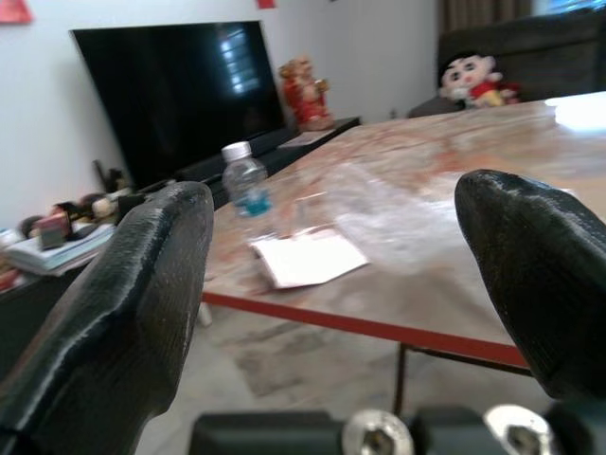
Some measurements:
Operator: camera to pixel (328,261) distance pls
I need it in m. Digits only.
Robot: 0.408
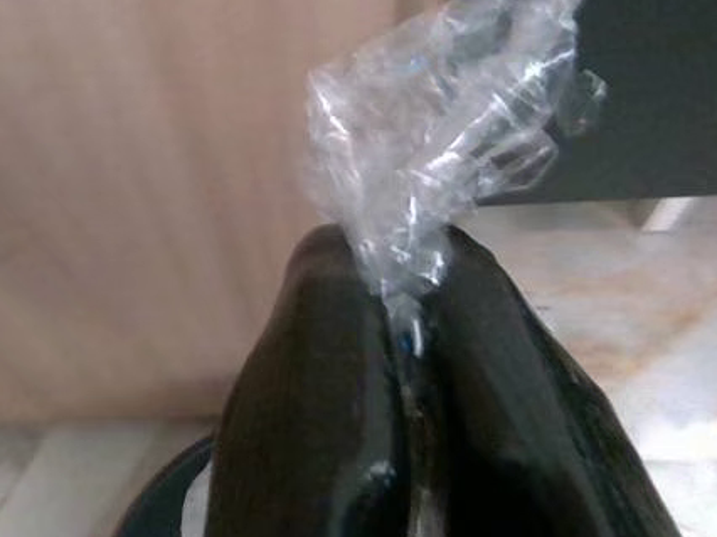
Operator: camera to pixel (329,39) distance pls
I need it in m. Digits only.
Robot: 0.264
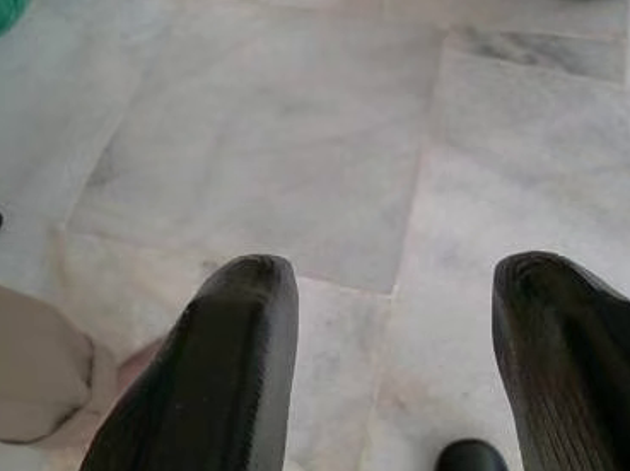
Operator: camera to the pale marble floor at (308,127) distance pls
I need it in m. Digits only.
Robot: 0.779
